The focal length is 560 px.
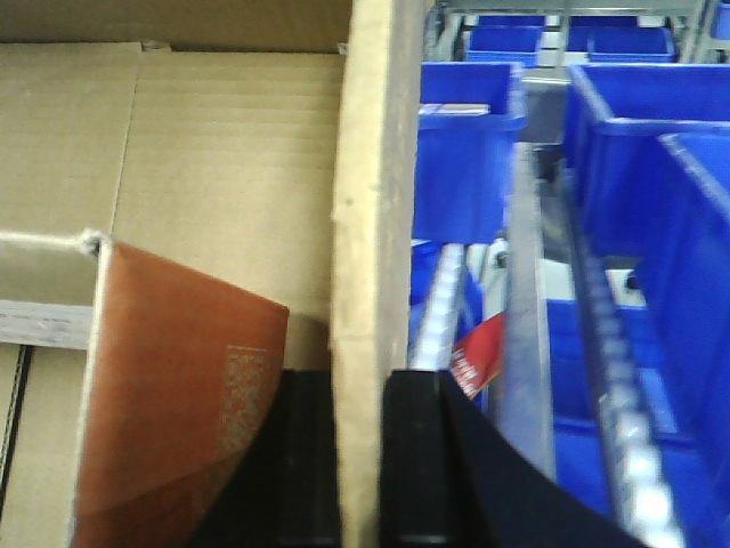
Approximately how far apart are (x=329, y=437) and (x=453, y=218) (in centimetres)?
63.5

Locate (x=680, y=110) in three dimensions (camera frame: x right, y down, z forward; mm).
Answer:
(515, -238, 930)

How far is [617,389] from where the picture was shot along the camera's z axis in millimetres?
475

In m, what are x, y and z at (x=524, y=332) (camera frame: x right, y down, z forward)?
(0.149, 0.073, 0.531)

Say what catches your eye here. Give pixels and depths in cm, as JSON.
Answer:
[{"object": "red-brown flat packet", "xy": [181, 388], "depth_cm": 13.6}]

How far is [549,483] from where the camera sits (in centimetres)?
7.6

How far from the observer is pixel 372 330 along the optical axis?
0.083m

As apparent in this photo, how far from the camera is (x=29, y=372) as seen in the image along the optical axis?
281mm

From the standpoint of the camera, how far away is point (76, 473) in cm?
10.6

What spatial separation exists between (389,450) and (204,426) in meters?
0.083

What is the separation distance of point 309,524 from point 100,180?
0.926 ft

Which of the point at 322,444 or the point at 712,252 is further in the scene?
the point at 712,252

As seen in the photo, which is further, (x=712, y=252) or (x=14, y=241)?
(x=712, y=252)

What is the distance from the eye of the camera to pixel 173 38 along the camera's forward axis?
1.007ft

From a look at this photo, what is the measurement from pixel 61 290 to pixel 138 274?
5.5cm

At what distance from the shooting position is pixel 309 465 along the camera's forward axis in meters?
0.082

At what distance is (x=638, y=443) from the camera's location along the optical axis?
423 millimetres

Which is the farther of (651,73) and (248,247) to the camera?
(651,73)
